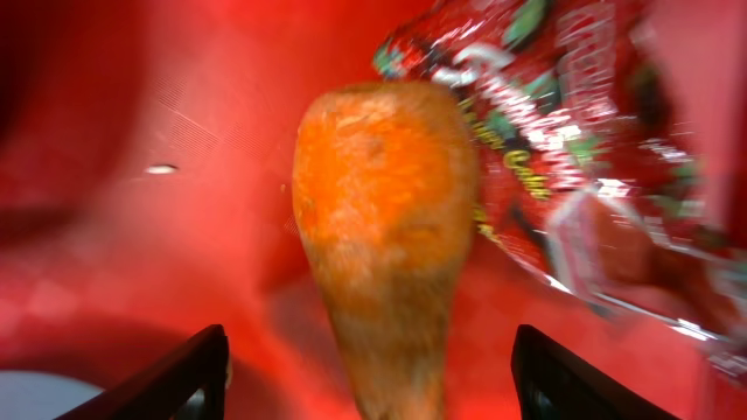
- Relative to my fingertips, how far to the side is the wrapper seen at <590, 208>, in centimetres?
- right 6 cm
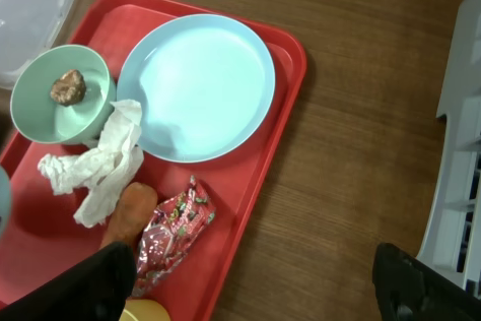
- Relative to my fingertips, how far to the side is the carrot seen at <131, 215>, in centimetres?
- left 12 cm
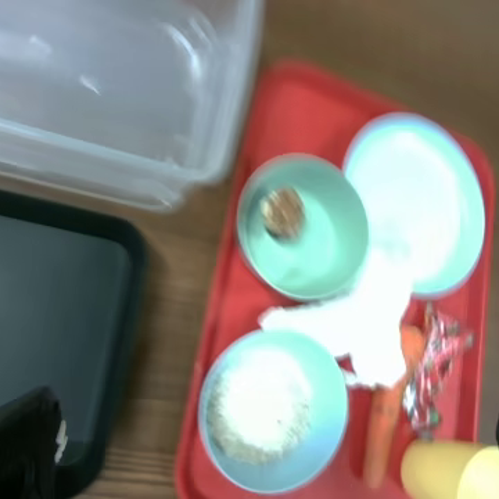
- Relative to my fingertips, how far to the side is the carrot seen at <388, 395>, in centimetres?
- right 9 cm
